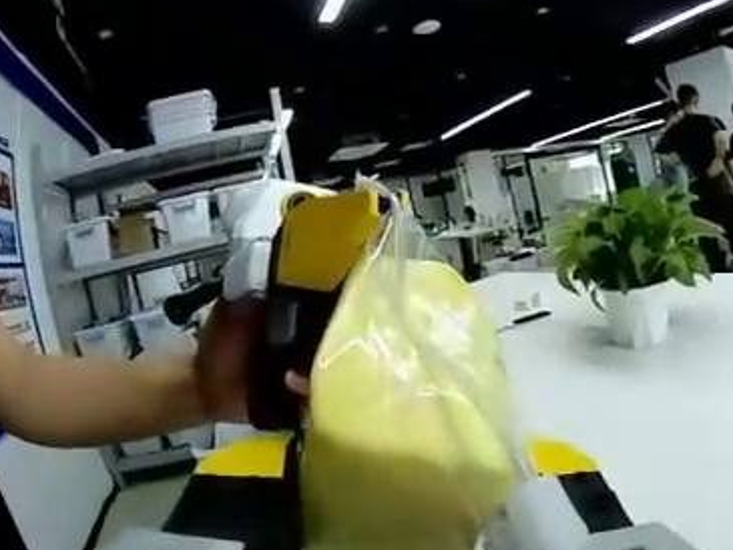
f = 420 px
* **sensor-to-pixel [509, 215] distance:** 5.73 meters
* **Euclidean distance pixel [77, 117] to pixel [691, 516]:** 3.88 meters
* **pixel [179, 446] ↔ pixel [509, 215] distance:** 5.09 meters
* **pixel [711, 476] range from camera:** 0.32 meters
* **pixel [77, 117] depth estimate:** 2.66 meters
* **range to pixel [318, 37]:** 3.22 meters
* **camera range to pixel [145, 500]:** 1.83 meters
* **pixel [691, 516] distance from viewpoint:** 0.28 meters
